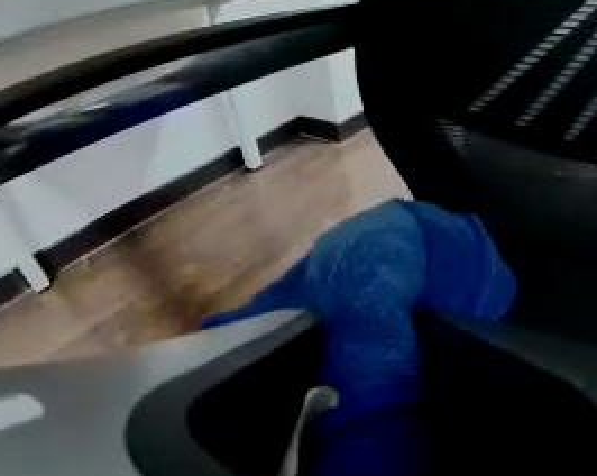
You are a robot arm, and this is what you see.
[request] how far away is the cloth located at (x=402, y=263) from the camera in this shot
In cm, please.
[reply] 10.8
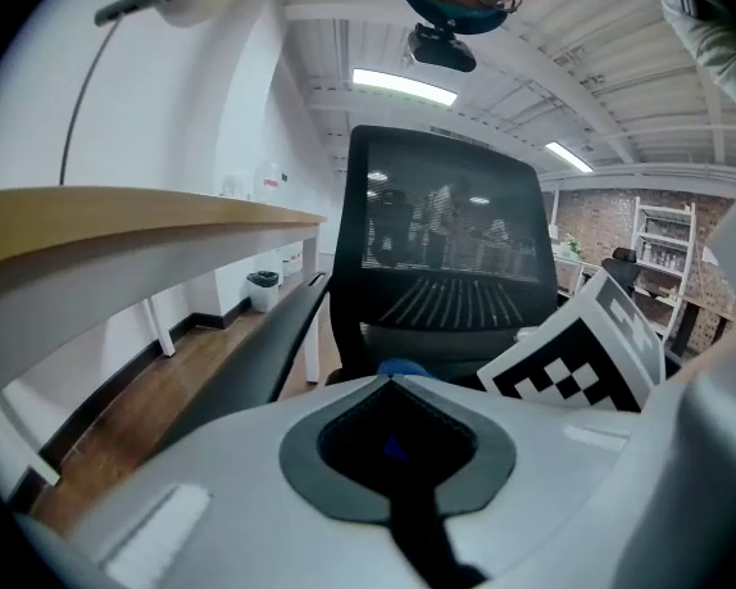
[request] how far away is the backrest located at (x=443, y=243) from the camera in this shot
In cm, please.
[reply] 34.4
